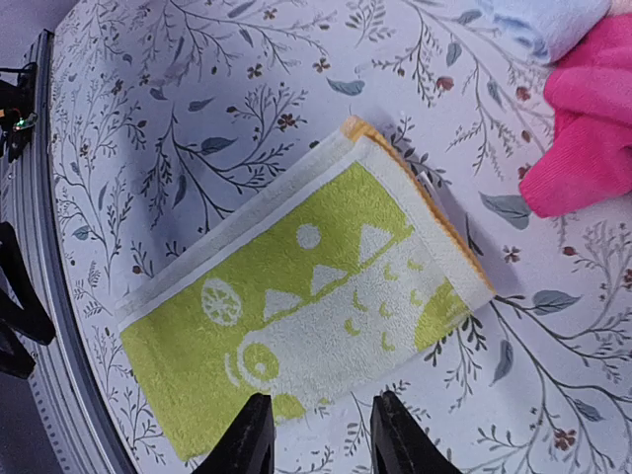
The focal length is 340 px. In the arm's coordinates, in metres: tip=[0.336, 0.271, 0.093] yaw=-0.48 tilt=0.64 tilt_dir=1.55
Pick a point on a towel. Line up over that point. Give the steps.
Towel: pixel (339, 272)
Going straight down, the gripper lands at: (370, 349)
Error right in the image ≈ -0.017 m
Error up in the image ≈ 0.043 m
Image right, in the arm's axes = (cos(yaw), sin(yaw)) = (cos(-0.48), sin(-0.48)) = (0.887, -0.462)
Image up, in the arm's axes = (-sin(yaw), cos(yaw)) = (0.462, 0.887)
Move = error right * image right + error up * image up = -0.017 * (0.887, -0.462) + 0.043 * (0.462, 0.887) = (0.005, 0.046) m
Target = tip + move = (0.336, 0.271) + (0.005, 0.046) = (0.341, 0.317) m
Distance to move = sqrt(0.005^2 + 0.046^2) = 0.046 m
Lined up already (within 0.02 m)? 0.046 >= 0.02, so no
